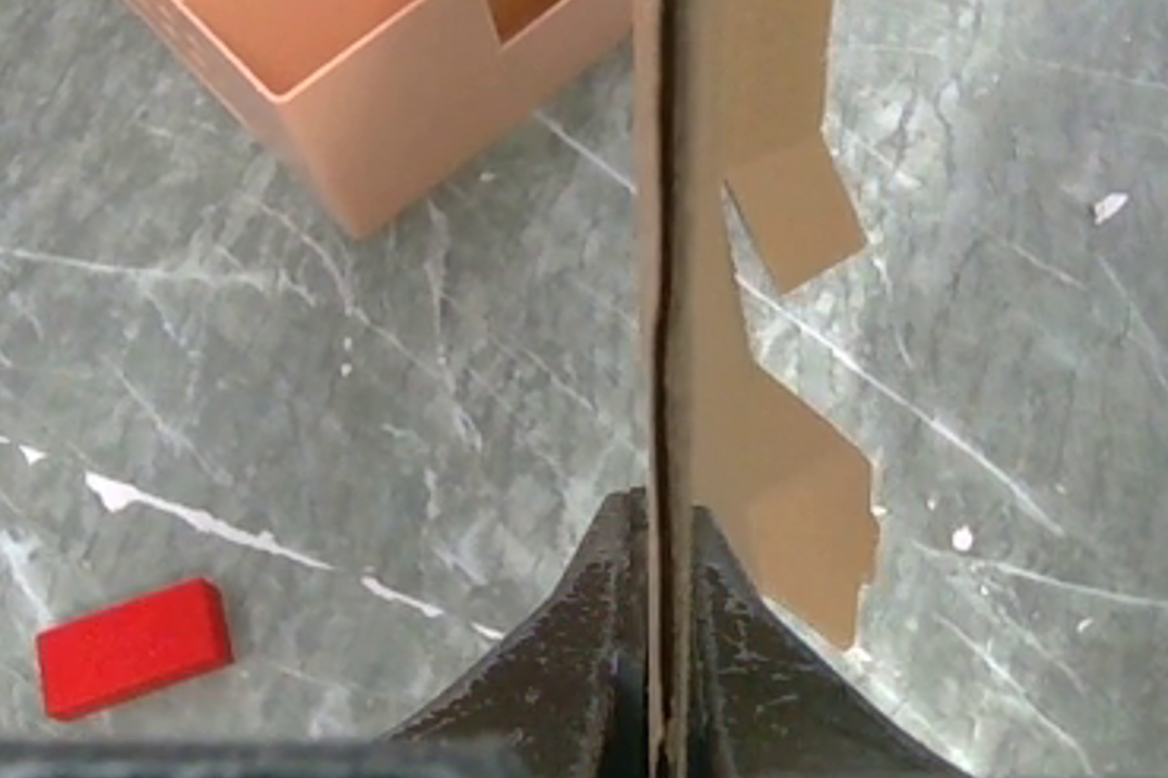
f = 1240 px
Q: Give the depth of the small red block relative to the camera. [mm]
A: About 402 mm
Q: The small red block less wide than 17 mm?
A: No
Q: Estimate the physical length of the small red block from the picture. [mm]
A: About 60 mm
Q: what's the real distance the peach organizer at (346, 71) to the small red block at (156, 640)
[mm]
A: About 196 mm
